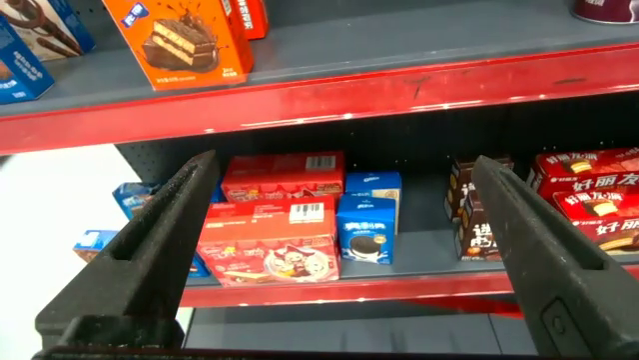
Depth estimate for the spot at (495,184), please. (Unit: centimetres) About 10.9 centimetres.
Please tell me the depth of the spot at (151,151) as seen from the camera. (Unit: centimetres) Around 79.2 centimetres.
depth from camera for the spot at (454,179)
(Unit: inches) I'd estimate 25.1 inches.
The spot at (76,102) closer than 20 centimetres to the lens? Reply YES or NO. NO
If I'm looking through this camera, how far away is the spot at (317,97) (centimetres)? I'd estimate 31.8 centimetres.
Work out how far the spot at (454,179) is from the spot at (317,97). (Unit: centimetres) About 42.1 centimetres apart.
